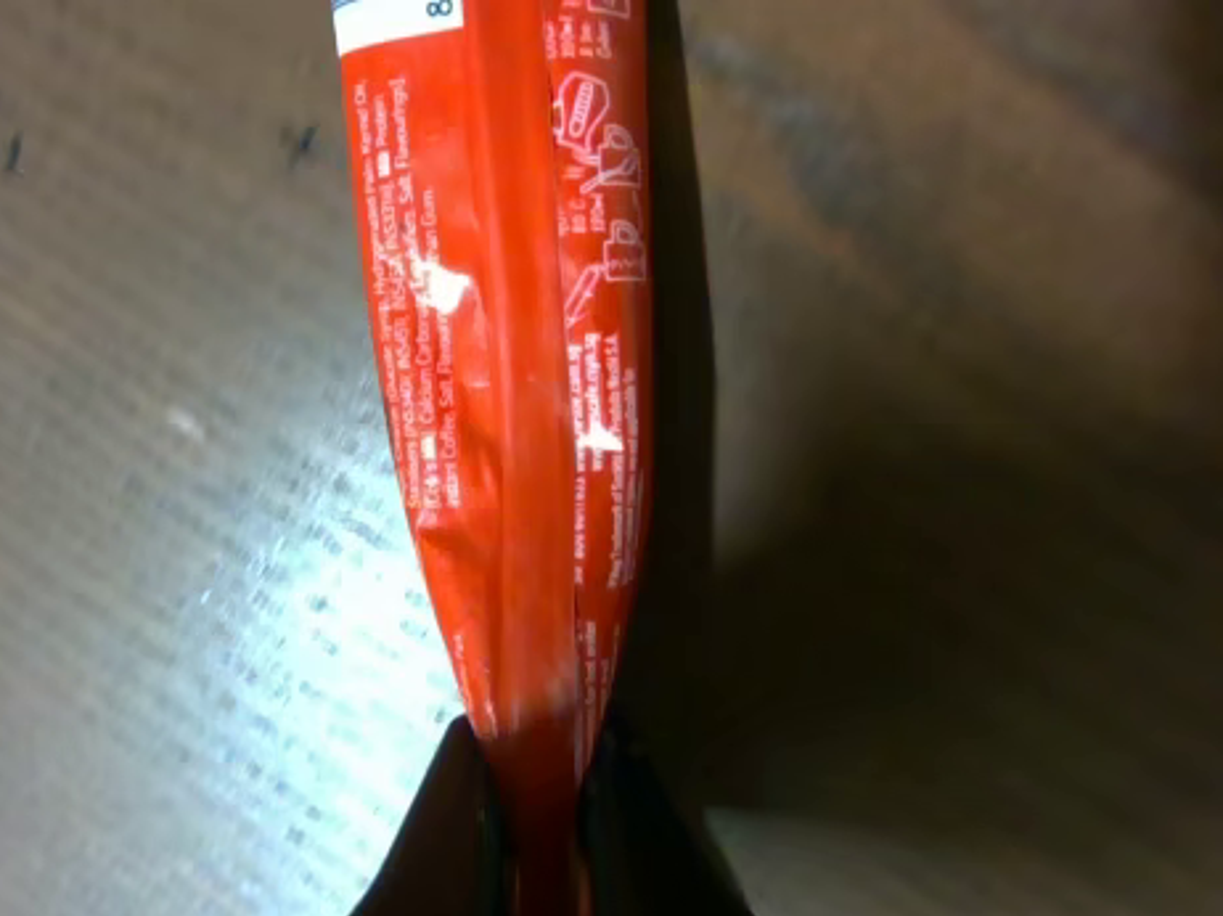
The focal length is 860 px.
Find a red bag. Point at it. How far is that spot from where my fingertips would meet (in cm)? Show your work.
Where the fingertips would meet: pixel (522, 788), depth: about 9.5 cm
Red bag: pixel (493, 83), depth: about 8.0 cm
Ahead = object depth - fingertip depth = 8.0 - 9.5 = -1.5 cm
Right of the fingertips: about -0.3 cm
Down from the fingertips: about -7.1 cm
Total distance = sqrt(ahead^2 + right^2 + down^2) = sqrt((-1.5)^2 + (-0.3)^2 + (-7.1)^2) = 7.3 cm
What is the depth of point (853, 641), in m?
0.089
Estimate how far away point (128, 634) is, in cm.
11.1
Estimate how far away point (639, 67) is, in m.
0.081
